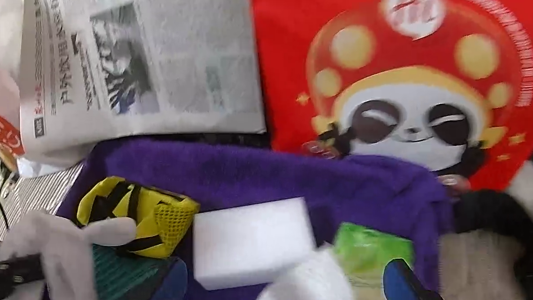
Q: To stop the white sponge from being pushed sideways into the green packet at (x=370, y=249), which side of the white sponge should a stopper go on, right or left, as the camera sees it?
A: right
Q: Imagine arms parked at each side of the frame. Which arm, right or left, would need to stretch less to reach the green packet at (x=370, y=249)?
A: right
